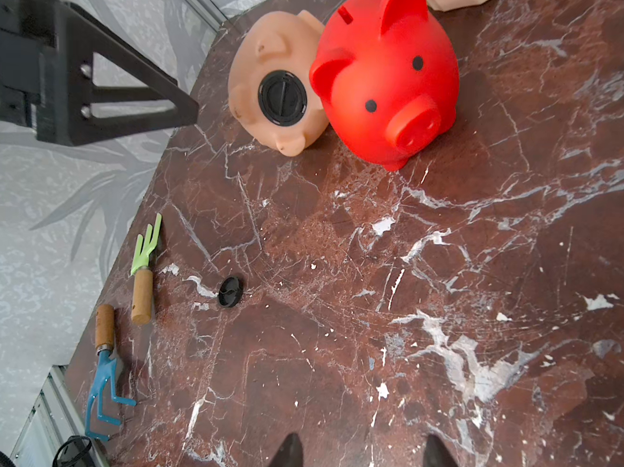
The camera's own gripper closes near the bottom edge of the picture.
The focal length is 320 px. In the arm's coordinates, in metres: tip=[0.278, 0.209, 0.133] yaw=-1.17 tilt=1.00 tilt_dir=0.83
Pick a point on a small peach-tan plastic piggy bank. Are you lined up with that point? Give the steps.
Small peach-tan plastic piggy bank: at (273, 100)
Where the gripper would land, going straight down: (475, 431)
Gap right in the image ≈ -0.129 m
Gap up in the image ≈ 0.257 m
Image right, in the arm's axes = (cos(yaw), sin(yaw)) = (cos(-1.17), sin(-1.17)) = (0.390, -0.921)
Image up, in the arm's axes = (-sin(yaw), cos(yaw)) = (0.921, 0.390)
Move = gap right * image right + gap up * image up = -0.129 * (0.390, -0.921) + 0.257 * (0.921, 0.390) = (0.186, 0.219) m
Goal = tip + move = (0.278, 0.209) + (0.186, 0.219) = (0.464, 0.428) m
Distance to move = sqrt(0.186^2 + 0.219^2) = 0.287 m
Lined up (within 0.02 m)? 0.287 >= 0.02, so no
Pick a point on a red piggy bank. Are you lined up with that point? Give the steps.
Red piggy bank: at (384, 72)
Where the gripper would land, going straight down: (475, 431)
Gap right in the image ≈ -0.007 m
Gap up in the image ≈ 0.192 m
Image right, in the arm's axes = (cos(yaw), sin(yaw)) = (cos(-1.17), sin(-1.17)) = (0.390, -0.921)
Image up, in the arm's axes = (-sin(yaw), cos(yaw)) = (0.921, 0.390)
Move = gap right * image right + gap up * image up = -0.007 * (0.390, -0.921) + 0.192 * (0.921, 0.390) = (0.174, 0.081) m
Goal = tip + move = (0.278, 0.209) + (0.174, 0.081) = (0.452, 0.290) m
Distance to move = sqrt(0.174^2 + 0.081^2) = 0.192 m
Lined up (within 0.02 m)? 0.192 >= 0.02, so no
